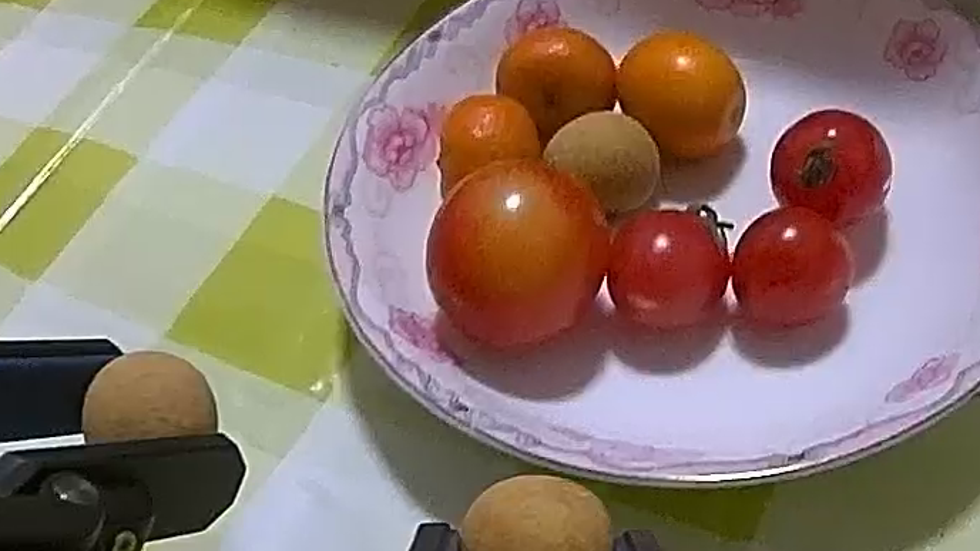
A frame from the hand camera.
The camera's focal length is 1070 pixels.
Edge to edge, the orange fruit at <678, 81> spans 0.036 m.
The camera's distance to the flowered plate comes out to 0.248 m.
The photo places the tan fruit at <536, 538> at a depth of 0.140 m.
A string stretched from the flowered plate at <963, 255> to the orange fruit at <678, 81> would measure 0.087 m.
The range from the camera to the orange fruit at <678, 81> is 0.274 m.
